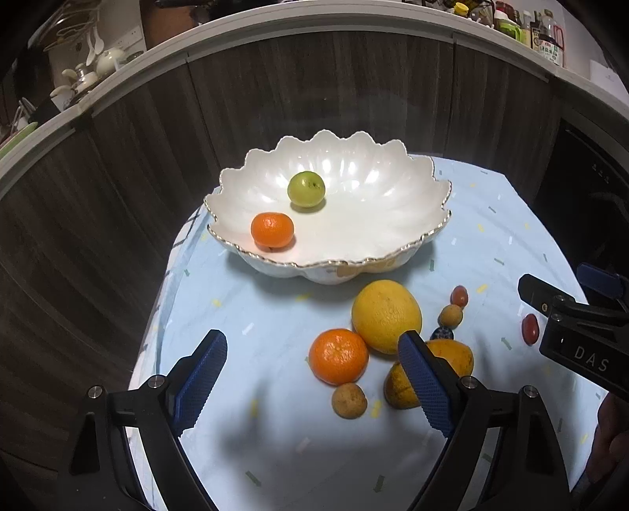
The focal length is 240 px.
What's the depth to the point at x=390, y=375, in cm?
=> 16.3cm.
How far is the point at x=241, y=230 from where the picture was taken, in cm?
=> 27.7cm from the camera.
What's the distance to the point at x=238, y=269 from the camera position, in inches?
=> Close to 10.5in.
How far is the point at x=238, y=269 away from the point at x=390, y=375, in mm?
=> Estimated: 192mm.
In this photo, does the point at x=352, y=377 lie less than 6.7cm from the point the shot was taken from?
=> no
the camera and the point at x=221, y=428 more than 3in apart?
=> yes
